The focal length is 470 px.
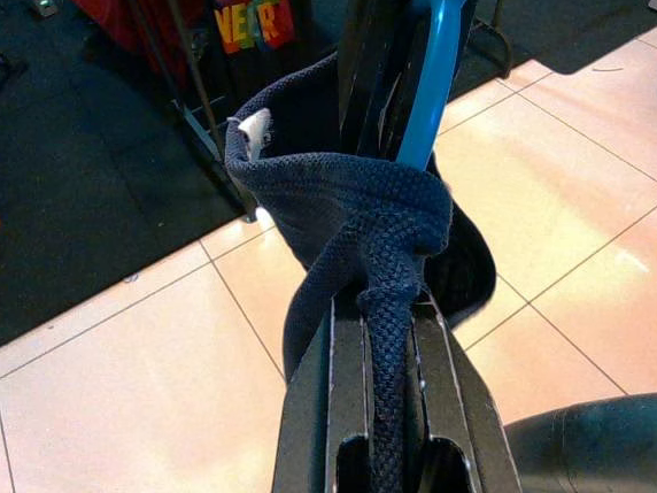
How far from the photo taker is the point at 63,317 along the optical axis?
105.3 centimetres

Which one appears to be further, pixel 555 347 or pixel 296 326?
pixel 555 347

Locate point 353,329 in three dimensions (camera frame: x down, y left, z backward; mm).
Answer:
(14, -4, -80)

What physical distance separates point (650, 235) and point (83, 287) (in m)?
1.35

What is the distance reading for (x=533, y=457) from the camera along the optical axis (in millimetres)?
428

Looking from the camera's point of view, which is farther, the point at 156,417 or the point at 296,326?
the point at 156,417

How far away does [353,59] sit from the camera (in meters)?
0.12

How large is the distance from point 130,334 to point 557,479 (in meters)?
0.90

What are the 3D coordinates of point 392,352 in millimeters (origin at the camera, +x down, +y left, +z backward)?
(17, -10, -77)

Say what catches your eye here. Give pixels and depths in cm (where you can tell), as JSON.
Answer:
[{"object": "blue hanger", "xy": [431, 52]}, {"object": "knitted navy garment", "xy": [350, 206], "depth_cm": 9.4}]

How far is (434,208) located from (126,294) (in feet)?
3.66

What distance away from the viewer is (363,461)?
6.5 cm

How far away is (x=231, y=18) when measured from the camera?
106.1 centimetres

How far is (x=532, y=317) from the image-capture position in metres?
1.03

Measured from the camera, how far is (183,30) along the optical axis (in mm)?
846

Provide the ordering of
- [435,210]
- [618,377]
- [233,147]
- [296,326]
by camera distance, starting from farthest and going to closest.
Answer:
[618,377], [233,147], [296,326], [435,210]

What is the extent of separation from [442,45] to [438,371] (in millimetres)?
64

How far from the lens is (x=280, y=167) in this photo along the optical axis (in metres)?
0.11
